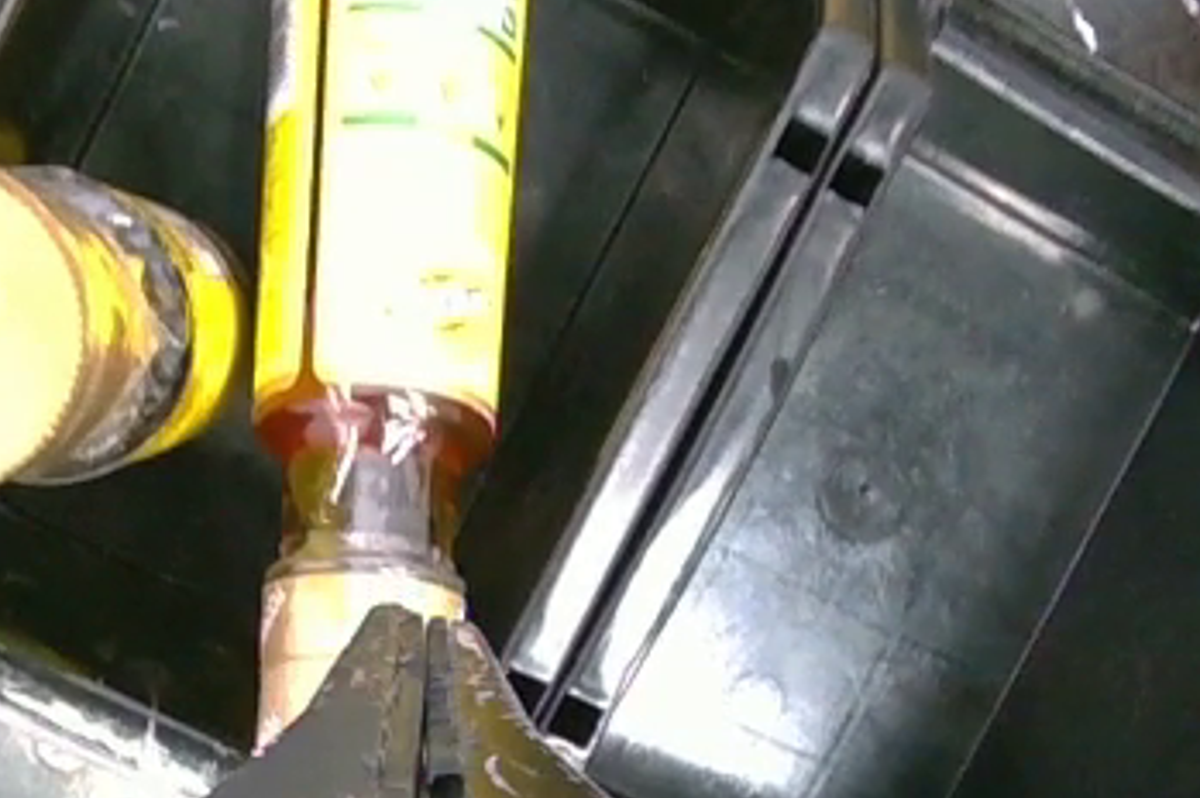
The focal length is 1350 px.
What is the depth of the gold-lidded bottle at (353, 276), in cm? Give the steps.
Actual size ≈ 3.8 cm
Opposite edges: (258, 272), (502, 284)
Size in the image = √((502 - 258)² + (284 - 272)²) = 244 px
Depth = focal length × actual size / size in the image = 1350 × 3.8 / 244 = 21.0 cm
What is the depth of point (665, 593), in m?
0.199
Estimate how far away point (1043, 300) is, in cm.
27.8
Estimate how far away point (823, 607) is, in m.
0.281
